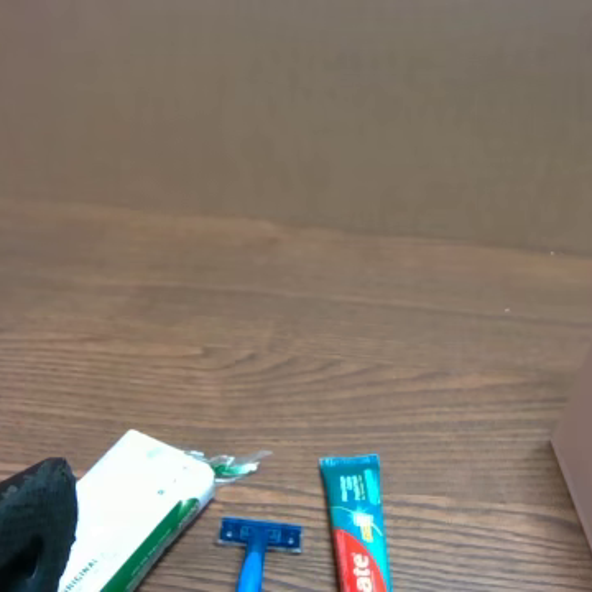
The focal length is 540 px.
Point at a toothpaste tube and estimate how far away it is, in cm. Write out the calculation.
Position in the image: (349, 474)
Edges: (332, 526), (383, 521)
Span in pixels = sqrt((383 - 332)**2 + (526 - 521)**2) = 51 px
Actual span ~ 2.6 cm
Distance from the camera = focal length * actual span / span in pixels = 540 * 2.6 / 51 = 27.5 cm
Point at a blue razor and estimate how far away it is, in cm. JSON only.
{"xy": [262, 535], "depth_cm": 26.0}
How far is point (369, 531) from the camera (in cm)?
26.1
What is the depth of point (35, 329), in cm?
39.7
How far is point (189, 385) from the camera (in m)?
0.36
